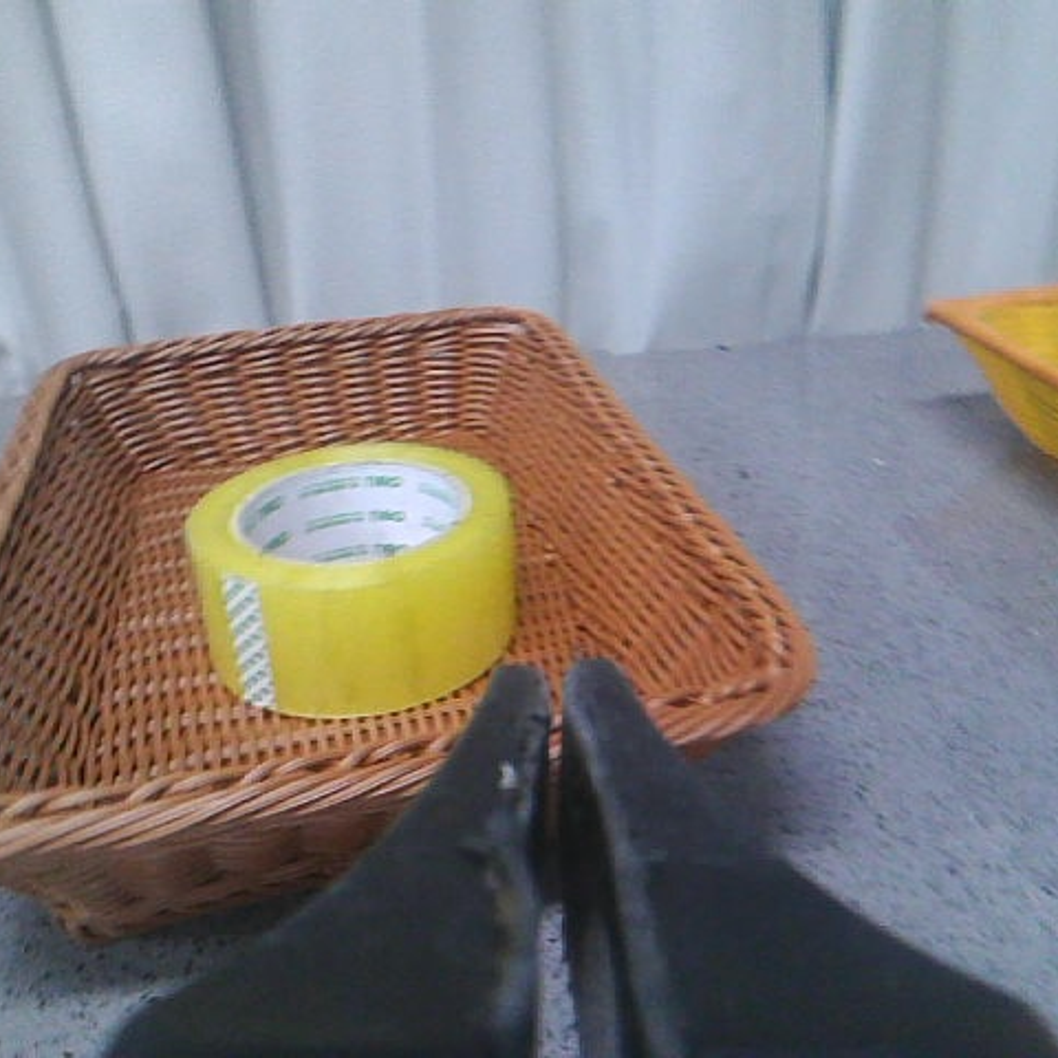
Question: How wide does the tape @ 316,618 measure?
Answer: 0.102 m.

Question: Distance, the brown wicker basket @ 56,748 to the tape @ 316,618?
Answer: 0.088 m.

